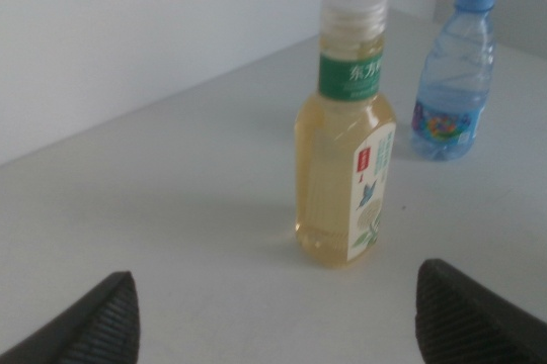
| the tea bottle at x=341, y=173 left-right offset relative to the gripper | right 4.8 cm |
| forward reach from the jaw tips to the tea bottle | 19.9 cm |
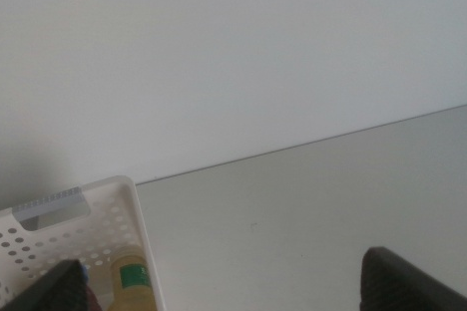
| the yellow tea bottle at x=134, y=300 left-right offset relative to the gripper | left 8.8 cm |
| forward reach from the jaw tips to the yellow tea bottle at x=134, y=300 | 29.0 cm |
